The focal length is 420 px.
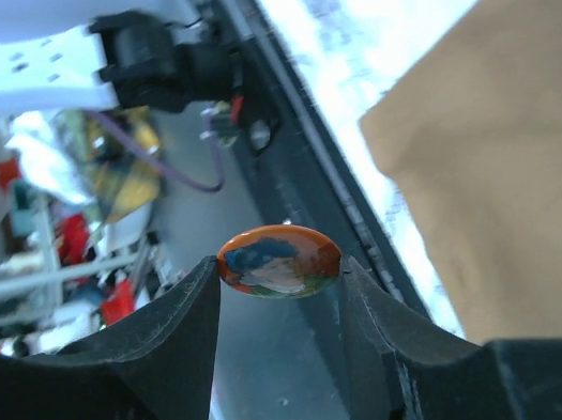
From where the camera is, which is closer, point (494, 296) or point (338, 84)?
point (494, 296)

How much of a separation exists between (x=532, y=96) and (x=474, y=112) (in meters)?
0.03

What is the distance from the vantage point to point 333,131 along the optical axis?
0.37 metres

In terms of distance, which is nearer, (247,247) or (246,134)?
(247,247)

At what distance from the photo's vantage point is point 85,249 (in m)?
1.98

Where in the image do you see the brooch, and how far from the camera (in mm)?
[278,261], 141 mm

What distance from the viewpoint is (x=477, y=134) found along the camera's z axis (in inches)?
9.78

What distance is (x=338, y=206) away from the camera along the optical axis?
0.38 metres

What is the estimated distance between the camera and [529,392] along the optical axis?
0.103 feet

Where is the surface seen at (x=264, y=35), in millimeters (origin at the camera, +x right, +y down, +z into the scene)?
(-16, -180, 432)

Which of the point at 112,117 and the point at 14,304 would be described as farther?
the point at 14,304

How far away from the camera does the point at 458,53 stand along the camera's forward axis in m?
0.25

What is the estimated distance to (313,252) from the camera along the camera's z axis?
0.454 feet

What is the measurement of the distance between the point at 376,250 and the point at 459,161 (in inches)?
4.54

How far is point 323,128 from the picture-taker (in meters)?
0.38

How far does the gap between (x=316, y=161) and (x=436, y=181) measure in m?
0.14

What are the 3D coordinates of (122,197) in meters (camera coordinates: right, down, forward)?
(-0.267, -0.022, 0.717)

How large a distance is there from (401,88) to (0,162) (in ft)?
7.94
